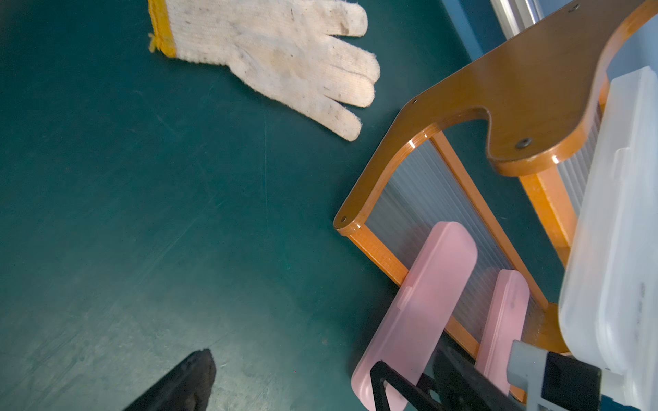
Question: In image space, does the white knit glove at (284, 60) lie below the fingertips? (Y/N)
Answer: N

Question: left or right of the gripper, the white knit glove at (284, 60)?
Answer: left

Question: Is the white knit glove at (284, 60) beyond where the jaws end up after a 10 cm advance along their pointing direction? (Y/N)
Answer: Y

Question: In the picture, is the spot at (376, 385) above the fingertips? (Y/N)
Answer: N

